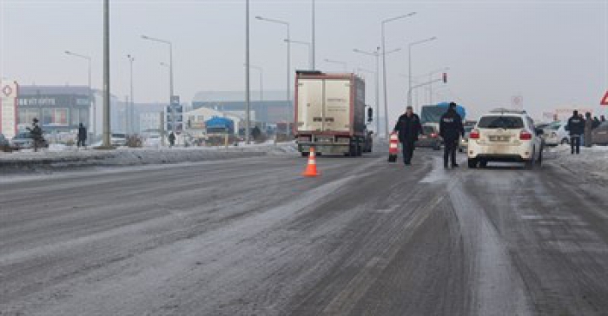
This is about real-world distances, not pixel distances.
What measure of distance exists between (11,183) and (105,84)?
11.4m

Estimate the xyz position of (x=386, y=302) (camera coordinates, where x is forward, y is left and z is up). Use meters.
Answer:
(5.65, -0.55, -0.97)

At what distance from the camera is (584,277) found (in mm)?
6617

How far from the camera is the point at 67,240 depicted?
8.48 meters

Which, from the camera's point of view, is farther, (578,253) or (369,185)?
(369,185)

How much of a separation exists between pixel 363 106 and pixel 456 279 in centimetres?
3098

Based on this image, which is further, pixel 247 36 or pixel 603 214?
pixel 247 36

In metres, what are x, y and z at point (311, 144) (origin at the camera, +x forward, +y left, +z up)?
(34.19, -0.30, 0.54)

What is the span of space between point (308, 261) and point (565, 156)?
87.8 feet

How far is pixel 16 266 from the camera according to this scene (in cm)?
697

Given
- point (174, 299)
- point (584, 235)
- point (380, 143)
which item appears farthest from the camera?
point (380, 143)

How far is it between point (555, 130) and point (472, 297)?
4500 centimetres

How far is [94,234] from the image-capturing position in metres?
8.92

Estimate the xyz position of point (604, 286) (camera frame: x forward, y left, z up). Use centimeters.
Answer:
(629, -223, -95)

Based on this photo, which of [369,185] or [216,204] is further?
[369,185]

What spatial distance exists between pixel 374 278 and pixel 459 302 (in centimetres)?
98

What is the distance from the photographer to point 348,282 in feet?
20.7

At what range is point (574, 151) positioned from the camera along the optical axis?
34.4 meters

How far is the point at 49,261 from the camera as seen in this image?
722 cm

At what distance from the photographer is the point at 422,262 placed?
23.7 ft

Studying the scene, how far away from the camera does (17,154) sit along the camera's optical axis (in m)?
27.6

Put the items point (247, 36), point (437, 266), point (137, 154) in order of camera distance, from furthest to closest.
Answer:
point (247, 36) > point (137, 154) > point (437, 266)

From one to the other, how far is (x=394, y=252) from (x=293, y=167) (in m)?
16.3
